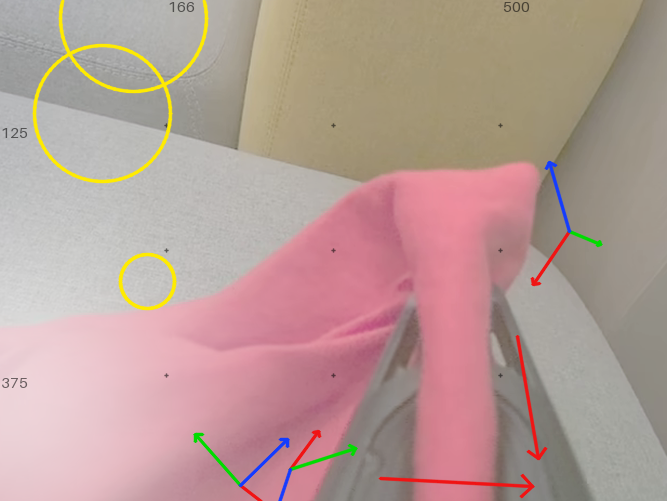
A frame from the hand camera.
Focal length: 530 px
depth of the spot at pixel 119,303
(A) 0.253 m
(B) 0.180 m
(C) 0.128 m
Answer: A
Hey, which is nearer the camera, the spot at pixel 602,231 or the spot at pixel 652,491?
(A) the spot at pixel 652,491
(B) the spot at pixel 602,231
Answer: A
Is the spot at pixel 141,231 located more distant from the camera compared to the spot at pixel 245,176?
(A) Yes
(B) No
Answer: B
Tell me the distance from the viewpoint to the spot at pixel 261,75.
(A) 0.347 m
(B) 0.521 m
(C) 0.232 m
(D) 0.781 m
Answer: B
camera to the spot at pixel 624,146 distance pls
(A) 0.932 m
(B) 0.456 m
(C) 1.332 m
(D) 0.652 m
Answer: B
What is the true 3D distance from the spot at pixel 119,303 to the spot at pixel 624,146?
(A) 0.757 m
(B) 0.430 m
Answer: B
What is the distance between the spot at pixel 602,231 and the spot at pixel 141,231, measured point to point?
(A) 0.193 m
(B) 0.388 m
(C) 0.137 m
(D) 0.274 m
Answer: B
